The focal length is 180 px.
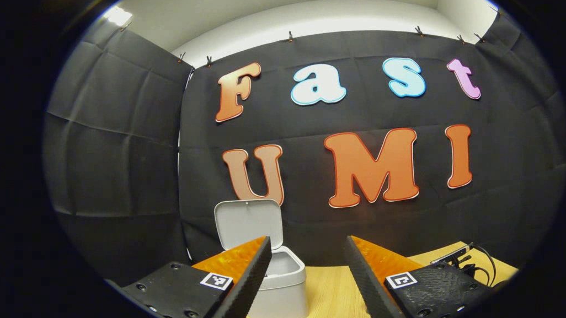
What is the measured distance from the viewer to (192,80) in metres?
1.119

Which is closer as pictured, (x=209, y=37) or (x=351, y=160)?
(x=351, y=160)

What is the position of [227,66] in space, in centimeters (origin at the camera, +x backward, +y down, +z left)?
(-102.6, -71.0, 40.5)

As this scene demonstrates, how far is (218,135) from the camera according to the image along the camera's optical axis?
90.9cm

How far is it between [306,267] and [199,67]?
67.19 inches

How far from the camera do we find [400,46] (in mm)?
584

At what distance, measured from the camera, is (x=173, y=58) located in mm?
957

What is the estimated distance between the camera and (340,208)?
66.4 centimetres

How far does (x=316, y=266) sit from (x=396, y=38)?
1.417 meters

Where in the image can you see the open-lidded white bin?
(282,292)

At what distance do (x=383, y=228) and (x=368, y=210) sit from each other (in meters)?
0.126

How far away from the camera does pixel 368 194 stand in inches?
24.61

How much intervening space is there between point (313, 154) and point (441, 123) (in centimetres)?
59.6

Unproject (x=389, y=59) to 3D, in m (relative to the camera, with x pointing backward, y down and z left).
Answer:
(-0.595, -0.536, -0.490)

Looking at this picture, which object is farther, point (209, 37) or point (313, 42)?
point (209, 37)

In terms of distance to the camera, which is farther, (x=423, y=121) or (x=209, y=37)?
(x=209, y=37)

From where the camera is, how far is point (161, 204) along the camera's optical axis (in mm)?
798

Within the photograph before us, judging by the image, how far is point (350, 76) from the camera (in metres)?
0.690
